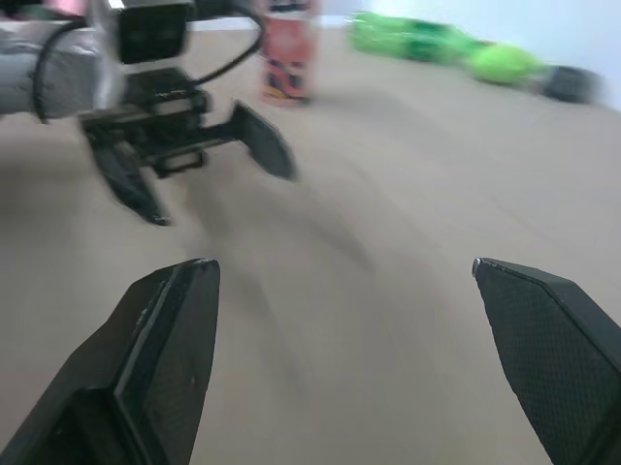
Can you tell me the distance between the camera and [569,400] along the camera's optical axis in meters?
0.065

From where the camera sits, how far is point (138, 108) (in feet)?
0.741

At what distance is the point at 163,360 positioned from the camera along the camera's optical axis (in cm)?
6.0

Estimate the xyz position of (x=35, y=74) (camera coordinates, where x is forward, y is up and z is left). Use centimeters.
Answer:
(26.3, 10.9, 19.1)

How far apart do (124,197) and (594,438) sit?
200 mm

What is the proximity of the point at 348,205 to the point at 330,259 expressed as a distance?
0.063 m

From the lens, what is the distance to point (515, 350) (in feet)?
0.268

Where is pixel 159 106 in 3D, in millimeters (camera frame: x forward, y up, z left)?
(226, 75, 90)

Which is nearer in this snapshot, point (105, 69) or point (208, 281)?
point (208, 281)

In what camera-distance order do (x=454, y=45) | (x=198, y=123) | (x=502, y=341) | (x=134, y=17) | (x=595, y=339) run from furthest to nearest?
1. (x=454, y=45)
2. (x=198, y=123)
3. (x=134, y=17)
4. (x=502, y=341)
5. (x=595, y=339)

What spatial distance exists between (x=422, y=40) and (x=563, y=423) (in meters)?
0.699

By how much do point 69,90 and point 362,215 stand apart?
231 mm

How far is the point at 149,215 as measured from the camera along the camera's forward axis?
19.1 centimetres

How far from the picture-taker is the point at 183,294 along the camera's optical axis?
7.2 centimetres

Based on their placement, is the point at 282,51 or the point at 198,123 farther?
the point at 282,51

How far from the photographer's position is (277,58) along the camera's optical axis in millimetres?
418

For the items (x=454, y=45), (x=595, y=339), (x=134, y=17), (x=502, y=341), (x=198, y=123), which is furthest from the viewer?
(x=454, y=45)

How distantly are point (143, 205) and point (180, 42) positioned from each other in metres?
0.103

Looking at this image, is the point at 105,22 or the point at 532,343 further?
the point at 105,22

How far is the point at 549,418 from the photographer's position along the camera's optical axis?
70mm

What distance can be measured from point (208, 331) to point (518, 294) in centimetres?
6.9

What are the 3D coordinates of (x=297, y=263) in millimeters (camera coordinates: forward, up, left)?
(239, -19, 9)

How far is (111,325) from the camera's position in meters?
0.064
